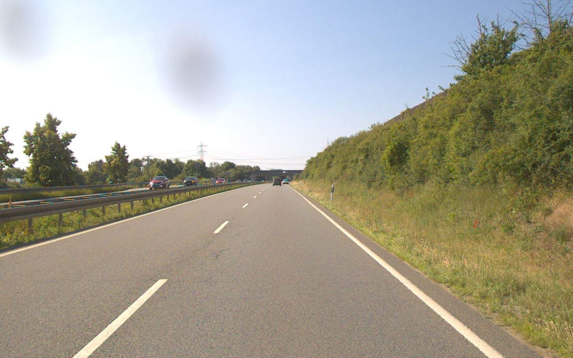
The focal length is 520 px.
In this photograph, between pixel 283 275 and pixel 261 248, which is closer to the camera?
pixel 283 275

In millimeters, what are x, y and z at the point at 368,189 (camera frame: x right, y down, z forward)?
(5715, 664, 36281)

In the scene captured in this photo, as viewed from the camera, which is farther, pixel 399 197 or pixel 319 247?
pixel 399 197

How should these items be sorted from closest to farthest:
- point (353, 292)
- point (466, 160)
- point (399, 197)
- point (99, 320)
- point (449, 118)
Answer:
point (99, 320) < point (353, 292) < point (466, 160) < point (449, 118) < point (399, 197)

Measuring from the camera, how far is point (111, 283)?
7489 millimetres

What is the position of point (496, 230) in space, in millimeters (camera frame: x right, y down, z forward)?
(5408, 1261, 13428)

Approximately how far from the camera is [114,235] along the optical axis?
539 inches

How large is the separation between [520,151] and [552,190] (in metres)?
1.29

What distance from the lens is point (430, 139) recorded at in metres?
23.8

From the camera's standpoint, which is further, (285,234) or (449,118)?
(449,118)

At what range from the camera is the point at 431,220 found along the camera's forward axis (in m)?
16.9

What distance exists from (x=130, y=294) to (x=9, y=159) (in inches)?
1414

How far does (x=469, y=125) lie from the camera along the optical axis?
63.7 ft

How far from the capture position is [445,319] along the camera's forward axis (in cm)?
575

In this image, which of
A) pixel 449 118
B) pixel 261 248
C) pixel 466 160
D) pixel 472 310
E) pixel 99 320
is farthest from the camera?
pixel 449 118

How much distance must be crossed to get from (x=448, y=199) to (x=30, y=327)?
15.8 meters

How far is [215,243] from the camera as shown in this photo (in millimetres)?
12006

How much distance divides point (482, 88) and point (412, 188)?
7.81 meters

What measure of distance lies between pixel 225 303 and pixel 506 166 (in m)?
10.4

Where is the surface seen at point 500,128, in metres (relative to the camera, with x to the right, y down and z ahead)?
(7.11, -1.61, 17.33)

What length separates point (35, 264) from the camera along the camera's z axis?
9.07m

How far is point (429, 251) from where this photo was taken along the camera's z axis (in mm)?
9096

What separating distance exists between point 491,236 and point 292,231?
205 inches
